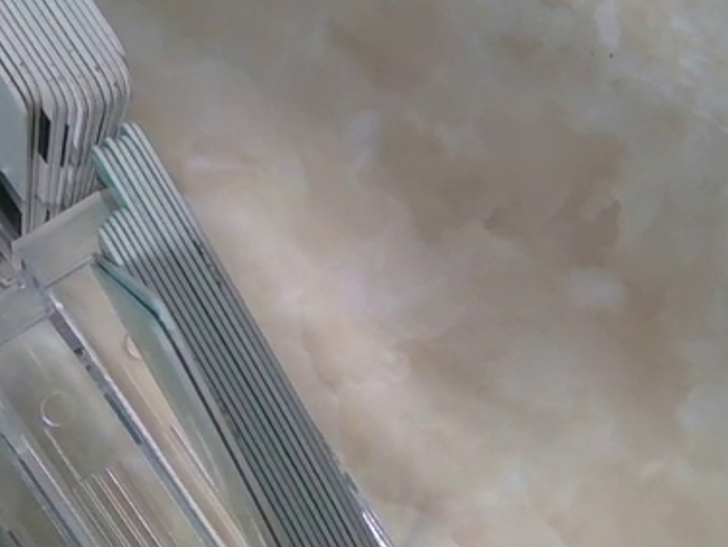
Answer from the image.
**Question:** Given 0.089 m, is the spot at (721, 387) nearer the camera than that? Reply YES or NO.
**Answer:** NO

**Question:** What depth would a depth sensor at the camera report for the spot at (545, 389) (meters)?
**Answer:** 0.215 m

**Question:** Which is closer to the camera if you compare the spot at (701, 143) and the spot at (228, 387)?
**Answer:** the spot at (228, 387)

